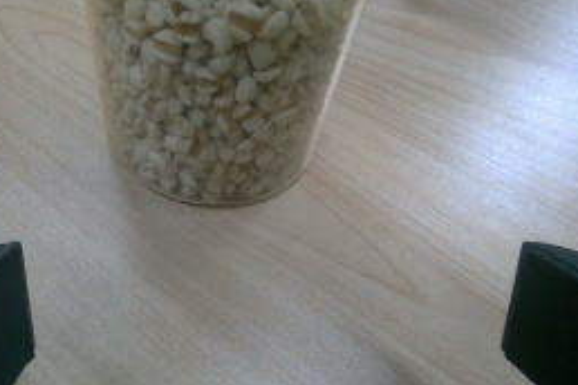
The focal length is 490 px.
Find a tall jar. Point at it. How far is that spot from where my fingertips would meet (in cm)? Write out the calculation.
Where the fingertips would meet: pixel (264, 263), depth ≈ 11.2 cm
Tall jar: pixel (225, 30), depth ≈ 10.2 cm
Forward = object depth - fingertip depth = 10.2 - 11.2 = -1.0 cm
Right of the fingertips ≈ -0.9 cm
Down from the fingertips ≈ -5.0 cm
Distance = √(forward² + right² + down²) = √((-1.0)² + (-0.9)² + (-5.0)²) = 5.2 cm
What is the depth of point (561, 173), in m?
0.168
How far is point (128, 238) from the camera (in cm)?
14.0
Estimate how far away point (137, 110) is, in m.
0.126
